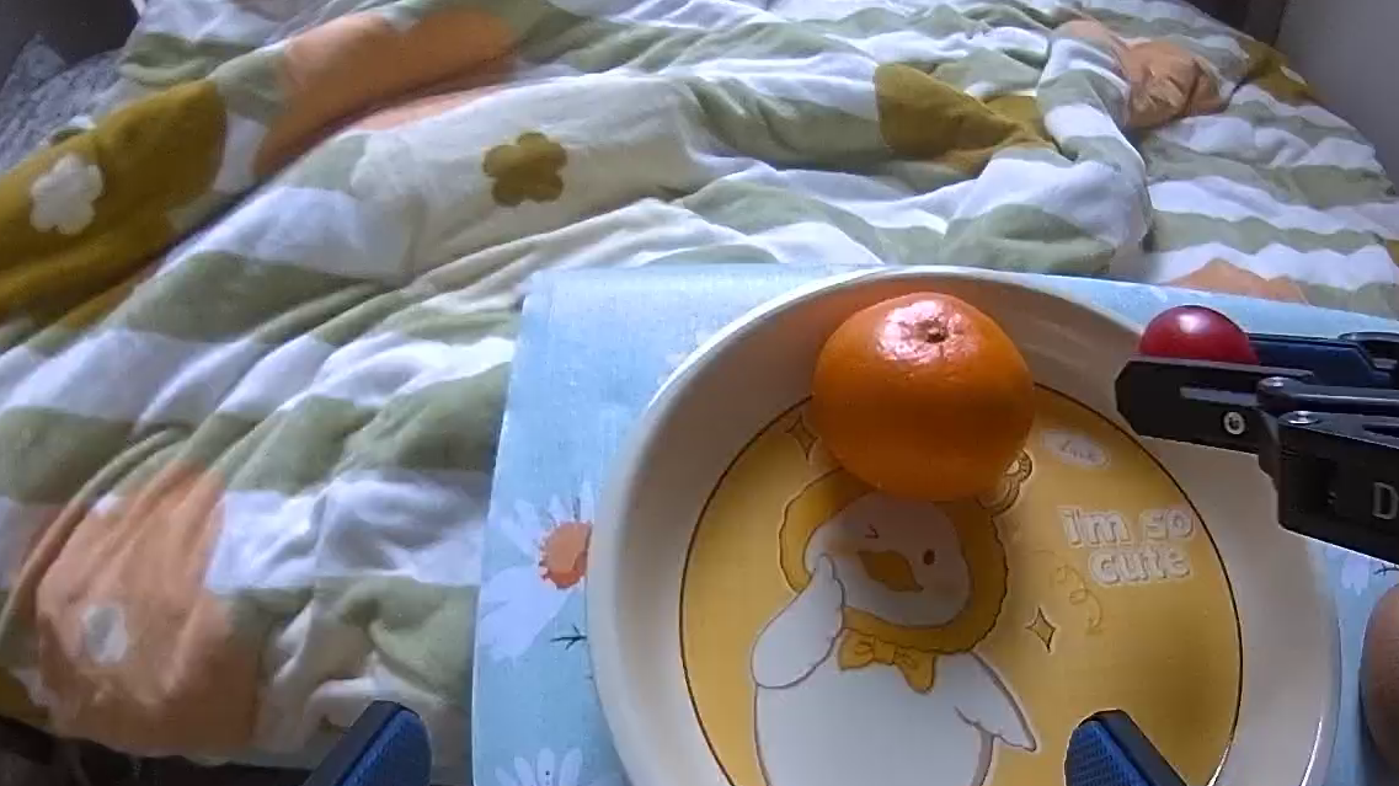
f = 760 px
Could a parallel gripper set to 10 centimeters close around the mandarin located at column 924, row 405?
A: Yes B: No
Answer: A
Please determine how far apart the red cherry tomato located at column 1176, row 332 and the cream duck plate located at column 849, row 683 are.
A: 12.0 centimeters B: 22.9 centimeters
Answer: A
